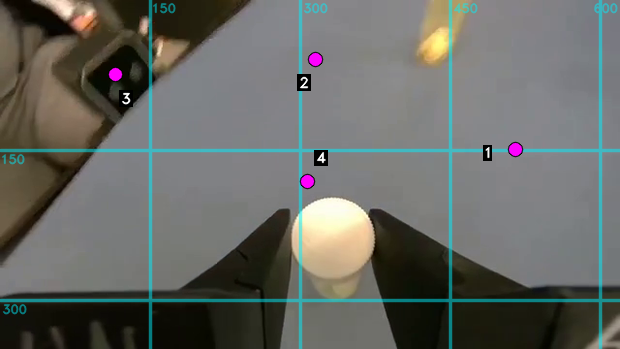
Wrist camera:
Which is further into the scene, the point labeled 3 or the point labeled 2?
The point labeled 2

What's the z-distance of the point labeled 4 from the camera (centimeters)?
18.8cm

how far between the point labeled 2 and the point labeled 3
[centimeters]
13.8cm

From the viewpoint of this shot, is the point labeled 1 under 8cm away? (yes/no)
No

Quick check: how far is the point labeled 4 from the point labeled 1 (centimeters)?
12.7cm

